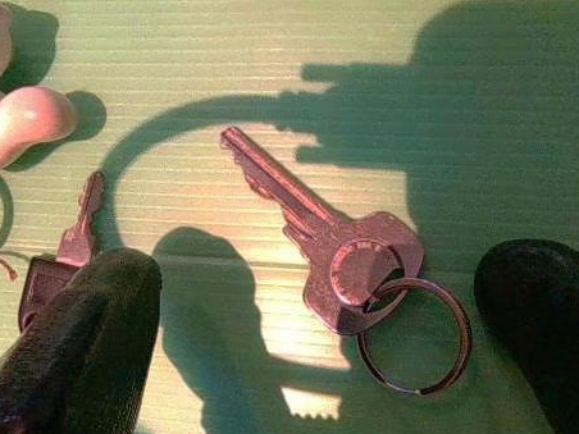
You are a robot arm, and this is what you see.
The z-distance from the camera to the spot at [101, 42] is 12.5 cm.
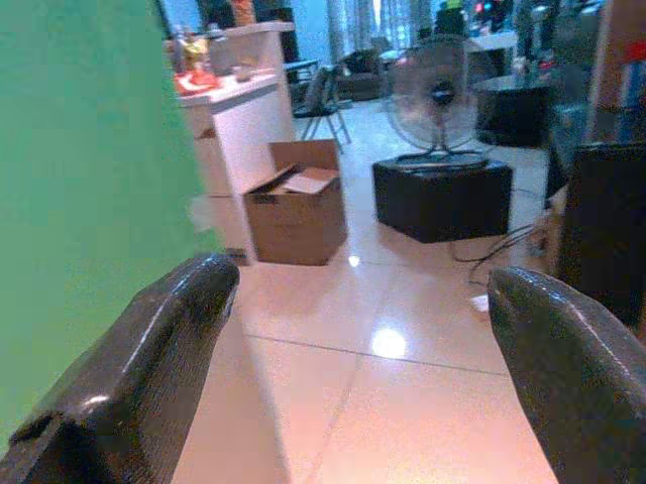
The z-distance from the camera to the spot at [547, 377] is 7.7 cm.
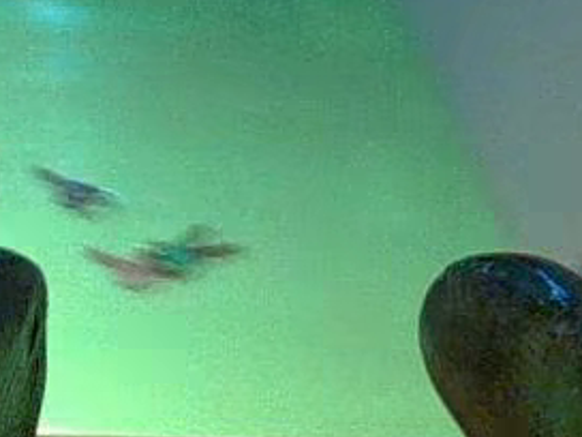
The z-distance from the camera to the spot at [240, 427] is 37.1 cm.
